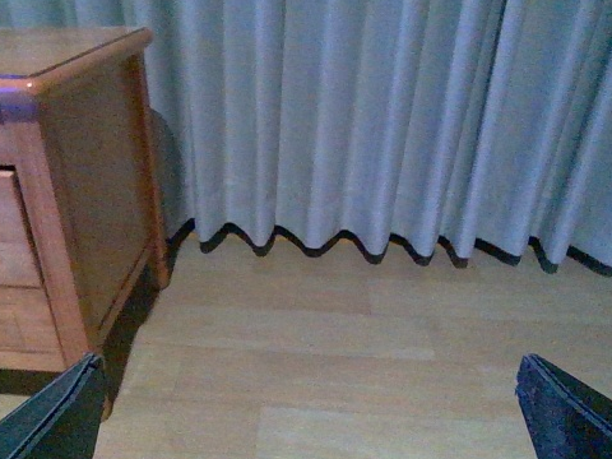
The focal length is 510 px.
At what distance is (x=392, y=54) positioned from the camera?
0.950 m

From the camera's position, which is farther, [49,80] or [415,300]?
[415,300]

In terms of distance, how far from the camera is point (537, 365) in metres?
0.098

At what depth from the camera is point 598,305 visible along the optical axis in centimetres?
107.8

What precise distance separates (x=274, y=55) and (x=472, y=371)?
0.662m

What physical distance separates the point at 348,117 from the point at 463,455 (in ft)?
2.077

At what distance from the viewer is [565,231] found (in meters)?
1.109

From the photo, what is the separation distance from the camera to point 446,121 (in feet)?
3.265

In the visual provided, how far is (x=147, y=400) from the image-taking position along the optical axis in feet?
2.524

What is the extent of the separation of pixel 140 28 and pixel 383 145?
0.496 metres

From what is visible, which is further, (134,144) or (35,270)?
(134,144)

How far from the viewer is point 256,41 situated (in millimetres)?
934

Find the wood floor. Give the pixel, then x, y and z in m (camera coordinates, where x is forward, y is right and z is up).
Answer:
(367, 432), at (0.744, 0.092, -0.302)

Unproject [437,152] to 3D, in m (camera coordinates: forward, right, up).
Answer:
(1.033, 0.258, 0.151)

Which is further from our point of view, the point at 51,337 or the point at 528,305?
the point at 528,305

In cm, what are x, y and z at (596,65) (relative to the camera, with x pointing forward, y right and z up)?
(98.0, 52.6, 29.7)

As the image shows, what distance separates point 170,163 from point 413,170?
0.507 m

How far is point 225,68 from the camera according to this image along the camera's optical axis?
3.199 ft
